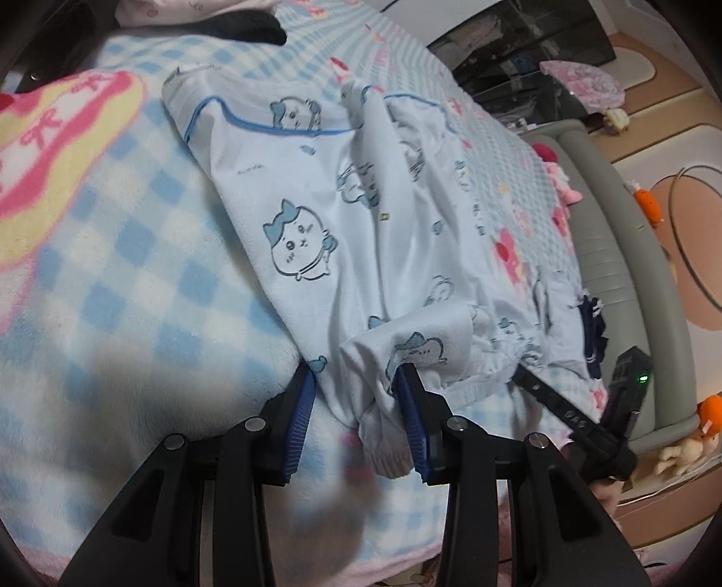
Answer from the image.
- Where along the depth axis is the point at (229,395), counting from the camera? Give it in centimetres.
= 8.5
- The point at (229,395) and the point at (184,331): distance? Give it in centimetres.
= 2.7
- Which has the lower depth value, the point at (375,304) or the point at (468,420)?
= point at (468,420)
